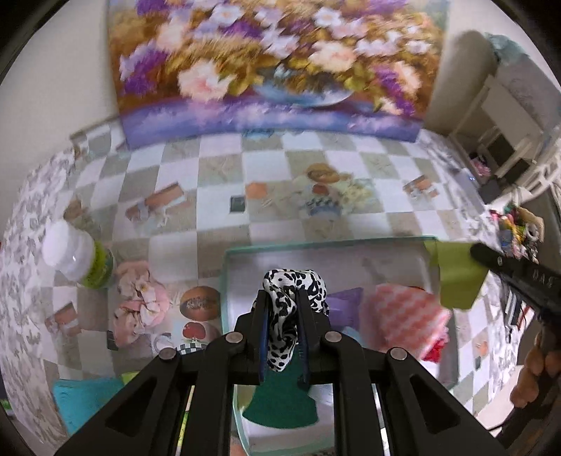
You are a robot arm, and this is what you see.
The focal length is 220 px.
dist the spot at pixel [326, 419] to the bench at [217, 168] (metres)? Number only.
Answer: 0.359
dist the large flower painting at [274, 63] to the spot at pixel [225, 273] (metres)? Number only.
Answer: 0.304
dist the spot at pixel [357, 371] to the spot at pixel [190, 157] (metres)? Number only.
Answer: 0.335
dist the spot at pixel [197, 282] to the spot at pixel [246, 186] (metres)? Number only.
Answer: 0.141
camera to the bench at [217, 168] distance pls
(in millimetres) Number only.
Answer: 290
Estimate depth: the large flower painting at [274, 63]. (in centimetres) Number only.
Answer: 24.0
